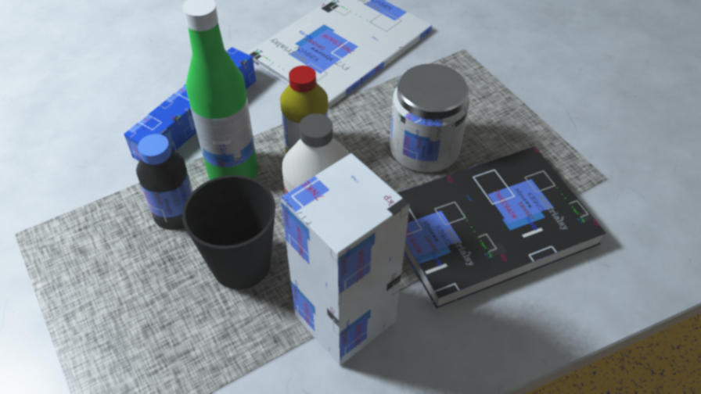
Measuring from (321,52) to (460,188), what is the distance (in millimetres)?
300

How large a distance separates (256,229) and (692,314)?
0.468m

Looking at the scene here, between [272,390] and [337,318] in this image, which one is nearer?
[337,318]

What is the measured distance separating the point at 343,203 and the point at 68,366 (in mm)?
331

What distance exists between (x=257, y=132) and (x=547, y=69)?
406 millimetres

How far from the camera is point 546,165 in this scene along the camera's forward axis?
768 mm

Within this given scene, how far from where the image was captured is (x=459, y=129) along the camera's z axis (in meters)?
0.745

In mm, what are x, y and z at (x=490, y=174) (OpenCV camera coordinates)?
(160, -26, 759)

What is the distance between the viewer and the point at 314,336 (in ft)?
2.138

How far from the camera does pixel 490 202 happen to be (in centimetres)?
73.4

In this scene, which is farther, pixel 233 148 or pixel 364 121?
pixel 364 121

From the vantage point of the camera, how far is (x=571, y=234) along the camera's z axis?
0.707m

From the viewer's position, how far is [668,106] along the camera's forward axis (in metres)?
0.864

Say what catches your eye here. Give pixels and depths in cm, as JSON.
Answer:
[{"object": "bottle", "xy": [163, 180], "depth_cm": 67.3}, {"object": "cup", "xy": [232, 223], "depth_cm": 70.2}, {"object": "book", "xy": [342, 43], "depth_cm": 92.3}]

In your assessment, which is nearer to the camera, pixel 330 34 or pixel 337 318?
pixel 337 318

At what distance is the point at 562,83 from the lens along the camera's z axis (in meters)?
0.891

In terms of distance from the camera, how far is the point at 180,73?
901 millimetres

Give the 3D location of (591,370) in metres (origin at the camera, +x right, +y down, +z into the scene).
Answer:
(0.529, 0.380, 1.449)
